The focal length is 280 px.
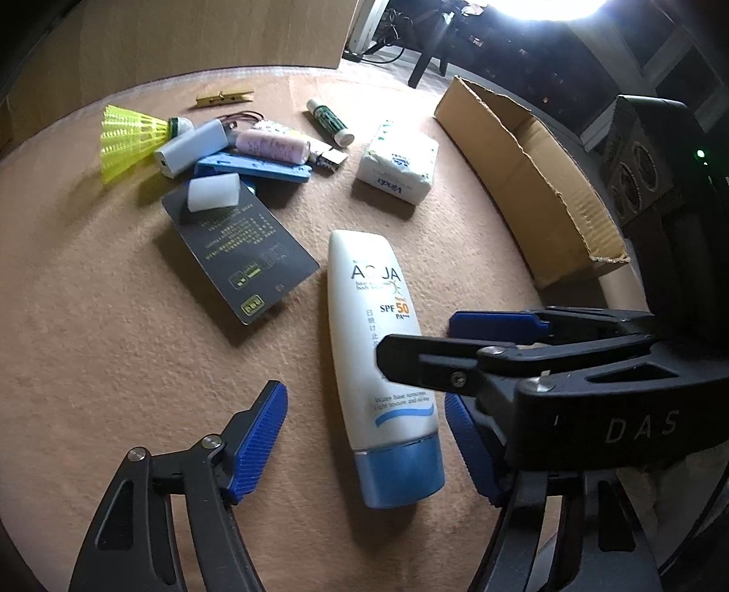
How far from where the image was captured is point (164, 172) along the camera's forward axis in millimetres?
129

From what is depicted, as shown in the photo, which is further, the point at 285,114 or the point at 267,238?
the point at 285,114

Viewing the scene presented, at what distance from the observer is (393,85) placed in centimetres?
29.0

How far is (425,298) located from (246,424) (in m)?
0.126

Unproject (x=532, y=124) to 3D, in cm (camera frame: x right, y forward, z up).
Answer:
(25.0, 29.3, 27.8)

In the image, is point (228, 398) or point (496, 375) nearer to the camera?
point (496, 375)

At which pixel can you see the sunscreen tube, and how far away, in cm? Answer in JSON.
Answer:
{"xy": [354, 349], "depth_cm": 12.3}

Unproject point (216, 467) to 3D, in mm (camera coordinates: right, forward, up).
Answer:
(-45, 65, -47)

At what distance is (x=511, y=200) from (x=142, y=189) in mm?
311

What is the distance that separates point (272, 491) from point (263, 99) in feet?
1.012

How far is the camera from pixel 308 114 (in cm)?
20.8

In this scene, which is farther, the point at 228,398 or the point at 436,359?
the point at 228,398

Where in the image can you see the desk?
(114, 319)

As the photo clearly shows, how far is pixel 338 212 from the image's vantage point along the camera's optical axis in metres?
0.174

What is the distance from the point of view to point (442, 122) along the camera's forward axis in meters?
0.269

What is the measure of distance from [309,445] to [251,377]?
4.2 centimetres

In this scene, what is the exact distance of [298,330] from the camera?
0.139m

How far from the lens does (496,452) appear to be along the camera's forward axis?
0.067 m

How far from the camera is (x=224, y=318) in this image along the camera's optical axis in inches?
5.06
